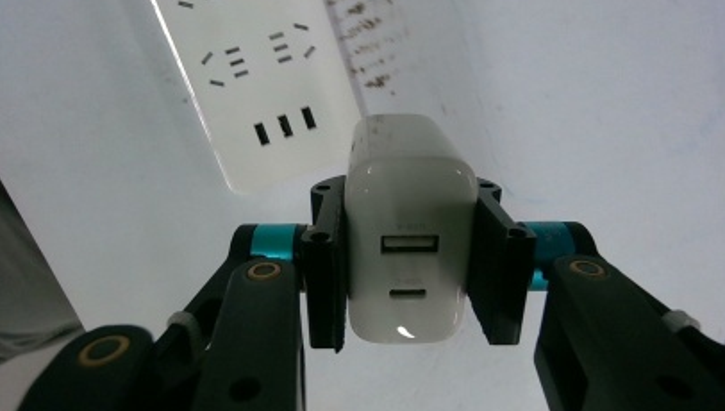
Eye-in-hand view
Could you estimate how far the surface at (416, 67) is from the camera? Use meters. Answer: 0.250
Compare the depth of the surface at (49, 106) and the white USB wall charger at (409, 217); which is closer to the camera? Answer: white USB wall charger at (409, 217)
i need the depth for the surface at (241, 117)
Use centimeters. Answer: 21.6
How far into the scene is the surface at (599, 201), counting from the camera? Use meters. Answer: 0.279
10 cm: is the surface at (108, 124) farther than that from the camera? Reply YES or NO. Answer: YES.
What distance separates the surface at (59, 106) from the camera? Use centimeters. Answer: 22.9
